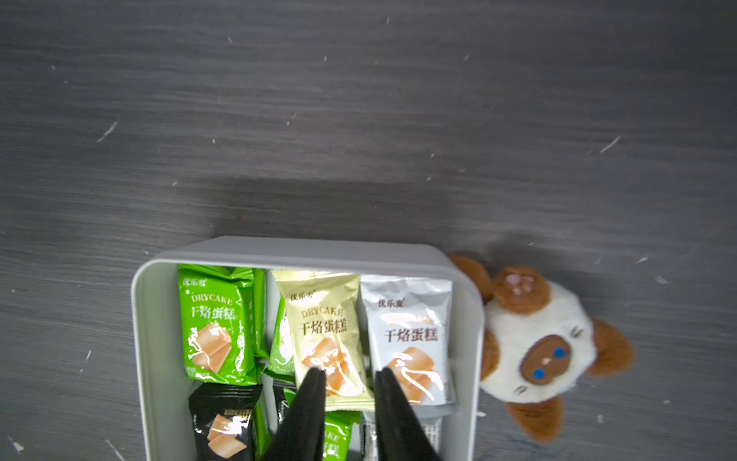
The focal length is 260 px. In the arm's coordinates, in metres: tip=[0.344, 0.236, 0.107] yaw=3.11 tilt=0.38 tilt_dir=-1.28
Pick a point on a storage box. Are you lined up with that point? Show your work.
Storage box: pixel (165, 385)
Spot straight below the gripper: (373, 311)
Offset right in the image ≈ -0.122 m
Offset up in the image ≈ -0.041 m
Image right, in the arm's axes = (cos(yaw), sin(yaw)) = (cos(3.11), sin(3.11)) = (-1.000, 0.032)
Image up, in the arm's axes = (-sin(yaw), cos(yaw)) = (-0.032, -1.000)
Move = offset right × image right + offset up × image up = -0.122 × (-1.000, 0.032) + (-0.041) × (-0.032, -1.000) = (0.123, 0.037) m
New position = tip + move = (0.344, 0.236) + (0.123, 0.037) = (0.467, 0.273) m
Distance to move = √(0.123² + 0.037²) = 0.128 m
Lined up (within 0.02 m)? 0.128 ≥ 0.02, so no
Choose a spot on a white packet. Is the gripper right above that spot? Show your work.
White packet: pixel (405, 303)
Spot straight below the gripper: (373, 311)
Offset right in the image ≈ 0.019 m
Offset up in the image ≈ 0.006 m
Image right, in the arm's axes = (cos(yaw), sin(yaw)) = (cos(3.11), sin(3.11)) = (-1.000, 0.032)
Image up, in the arm's axes = (-sin(yaw), cos(yaw)) = (-0.032, -1.000)
Move = offset right × image right + offset up × image up = 0.019 × (-1.000, 0.032) + 0.006 × (-0.032, -1.000) = (-0.019, -0.005) m
New position = tip + move = (0.344, 0.236) + (-0.019, -0.005) = (0.325, 0.231) m
Distance to move = √((-0.019)² + (-0.005)²) = 0.01965 m
Lined up (within 0.02 m)? 0.01965 < 0.02, so yes
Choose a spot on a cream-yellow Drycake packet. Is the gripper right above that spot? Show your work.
Cream-yellow Drycake packet: pixel (321, 295)
Spot straight below the gripper: (373, 311)
Offset right in the image ≈ -0.031 m
Offset up in the image ≈ 0.009 m
Image right, in the arm's axes = (cos(yaw), sin(yaw)) = (cos(3.11), sin(3.11)) = (-1.000, 0.032)
Image up, in the arm's axes = (-sin(yaw), cos(yaw)) = (-0.032, -1.000)
Move = offset right × image right + offset up × image up = -0.031 × (-1.000, 0.032) + 0.009 × (-0.032, -1.000) = (0.031, -0.010) m
New position = tip + move = (0.344, 0.236) + (0.031, -0.010) = (0.375, 0.226) m
Distance to move = √(0.031² + (-0.010)²) = 0.033 m
Lined up (within 0.02 m)? 0.033 ≥ 0.02, so no
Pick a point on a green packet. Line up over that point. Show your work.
Green packet: pixel (216, 298)
Spot straight below the gripper: (373, 311)
Offset right in the image ≈ -0.097 m
Offset up in the image ≈ 0.005 m
Image right, in the arm's axes = (cos(yaw), sin(yaw)) = (cos(3.11), sin(3.11)) = (-1.000, 0.032)
Image up, in the arm's axes = (-sin(yaw), cos(yaw)) = (-0.032, -1.000)
Move = offset right × image right + offset up × image up = -0.097 × (-1.000, 0.032) + 0.005 × (-0.032, -1.000) = (0.097, -0.008) m
New position = tip + move = (0.344, 0.236) + (0.097, -0.008) = (0.441, 0.228) m
Distance to move = √(0.097² + (-0.008)²) = 0.097 m
Lined up before the move (within 0.02 m)? 0.097 ≥ 0.02, so no
